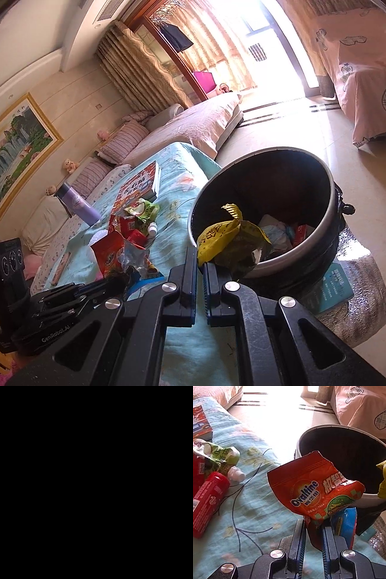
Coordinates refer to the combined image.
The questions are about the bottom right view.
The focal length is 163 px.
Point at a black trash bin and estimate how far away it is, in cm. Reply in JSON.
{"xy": [345, 441], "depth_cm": 36.1}
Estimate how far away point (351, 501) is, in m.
0.118
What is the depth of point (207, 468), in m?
0.209
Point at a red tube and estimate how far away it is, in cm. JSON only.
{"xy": [204, 503], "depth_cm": 16.5}
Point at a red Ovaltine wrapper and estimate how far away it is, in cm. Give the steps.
Pixel: (316, 491)
Opposite edges: (300, 457), (333, 514)
Size in pixels = √((333 − 300)² + (514 − 457)²) = 66 px
Actual size ≈ 4.7 cm
Depth = focal length × actual size / size in pixels = 163 × 4.7 / 66 = 11.6 cm
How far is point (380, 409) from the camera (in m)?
1.010
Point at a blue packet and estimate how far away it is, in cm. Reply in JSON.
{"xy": [346, 524], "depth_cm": 12.8}
